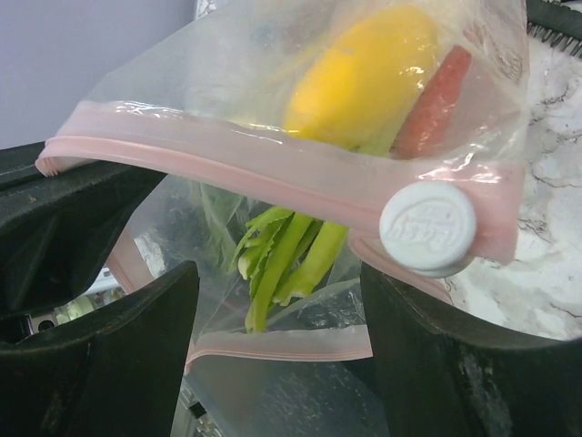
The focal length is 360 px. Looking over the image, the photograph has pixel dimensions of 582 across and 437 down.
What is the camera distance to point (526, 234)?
295 mm

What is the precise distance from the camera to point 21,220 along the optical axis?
0.326 ft

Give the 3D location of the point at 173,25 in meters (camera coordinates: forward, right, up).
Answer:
(0.576, -0.196, 0.318)

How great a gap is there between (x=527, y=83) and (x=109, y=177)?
307mm

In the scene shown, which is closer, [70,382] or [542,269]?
[70,382]

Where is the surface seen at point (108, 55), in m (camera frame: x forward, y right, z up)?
(0.536, -0.280, 0.251)

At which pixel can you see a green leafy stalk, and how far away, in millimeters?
(288, 255), 203 millimeters

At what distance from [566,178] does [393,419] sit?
0.868ft

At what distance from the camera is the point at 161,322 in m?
0.102

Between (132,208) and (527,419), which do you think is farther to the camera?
(132,208)

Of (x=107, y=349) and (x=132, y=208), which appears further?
(x=132, y=208)

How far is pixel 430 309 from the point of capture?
90 millimetres

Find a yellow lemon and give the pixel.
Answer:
(364, 77)

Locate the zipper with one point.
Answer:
(273, 173)

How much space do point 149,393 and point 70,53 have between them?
1.869 feet

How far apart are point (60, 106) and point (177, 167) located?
0.559 m

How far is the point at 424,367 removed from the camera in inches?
2.95

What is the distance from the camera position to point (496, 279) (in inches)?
12.53

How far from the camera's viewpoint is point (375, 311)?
119 mm

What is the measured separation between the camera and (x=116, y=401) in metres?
0.077
